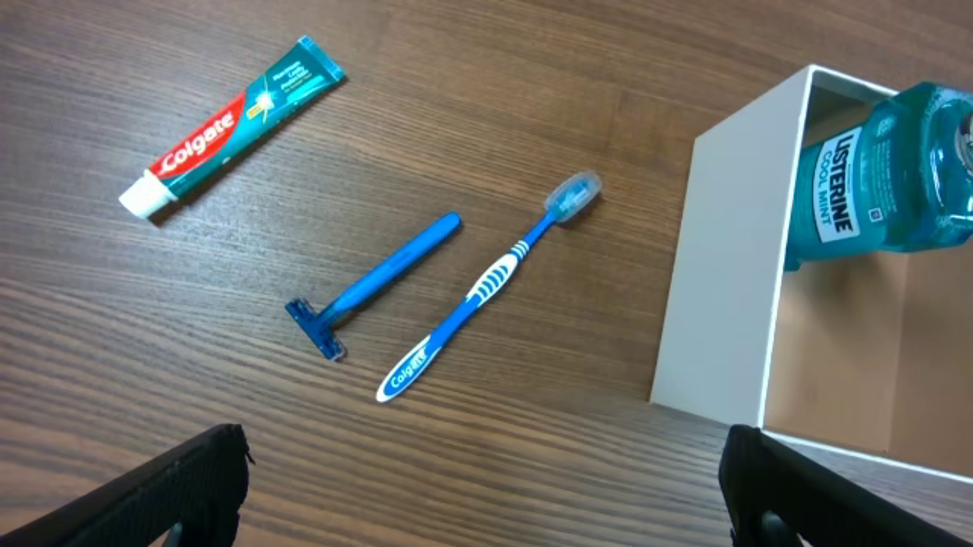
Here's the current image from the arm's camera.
Query: alignment move for the teal toothpaste tube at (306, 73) in centimeters?
Result: left by 10.9 / up by 5.1
Query: alignment move for the teal mouthwash bottle in centimeters?
Result: right by 17.0 / up by 1.4
Query: Relative to my fingertips, how far to the side is the blue-and-white toothbrush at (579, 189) in centimeters?
Result: right by 5.7
Query: How far in the gripper's pointing direction does the teal toothpaste tube lie beyond the fingertips in centimeters? Leave out the unit.
Result: 24.8
Query: Along the gripper's forward direction, how far do the fingertips have left to the blue-and-white toothbrush in centimeters? Leave out the unit.
Result: 22.6
Query: tcp to the teal mouthwash bottle along the approach axis, how far
Use centimeters. Leave out the unit.
Result: 13.3
